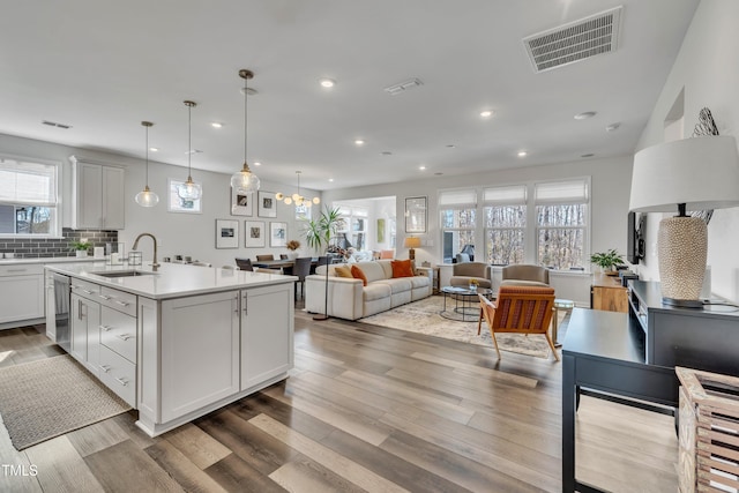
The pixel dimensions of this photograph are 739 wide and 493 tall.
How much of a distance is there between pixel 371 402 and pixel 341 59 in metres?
2.84

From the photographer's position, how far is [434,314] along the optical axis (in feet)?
18.4

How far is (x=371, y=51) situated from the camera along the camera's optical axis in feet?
8.66

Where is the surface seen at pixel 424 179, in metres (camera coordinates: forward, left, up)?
(8.27, -1.39, 1.70)

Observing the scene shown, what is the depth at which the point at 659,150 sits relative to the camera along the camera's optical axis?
4.35ft

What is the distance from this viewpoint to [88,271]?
3305 mm

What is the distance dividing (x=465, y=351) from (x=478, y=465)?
6.42ft

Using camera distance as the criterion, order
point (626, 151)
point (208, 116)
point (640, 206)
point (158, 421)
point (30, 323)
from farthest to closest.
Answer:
1. point (626, 151)
2. point (30, 323)
3. point (208, 116)
4. point (158, 421)
5. point (640, 206)

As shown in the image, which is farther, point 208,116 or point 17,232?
point 17,232

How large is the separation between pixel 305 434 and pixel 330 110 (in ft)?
10.9

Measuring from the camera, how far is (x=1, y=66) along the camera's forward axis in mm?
2891

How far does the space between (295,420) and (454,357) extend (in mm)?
1920

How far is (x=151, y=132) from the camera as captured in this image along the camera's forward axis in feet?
15.2

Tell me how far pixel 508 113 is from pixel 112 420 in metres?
4.79

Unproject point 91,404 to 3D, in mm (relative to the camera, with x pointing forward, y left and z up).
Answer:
(2525, 2150, -1225)

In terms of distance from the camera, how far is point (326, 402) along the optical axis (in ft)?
8.49

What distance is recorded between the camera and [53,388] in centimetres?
277

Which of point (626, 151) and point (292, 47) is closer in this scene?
point (292, 47)

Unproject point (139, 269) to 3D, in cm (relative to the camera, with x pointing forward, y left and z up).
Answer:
(359, 254, -25)

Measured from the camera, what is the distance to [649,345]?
1291mm

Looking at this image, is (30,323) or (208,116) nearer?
(208,116)

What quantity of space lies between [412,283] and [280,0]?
5.41m

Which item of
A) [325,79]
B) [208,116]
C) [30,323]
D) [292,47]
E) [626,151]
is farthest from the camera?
[626,151]
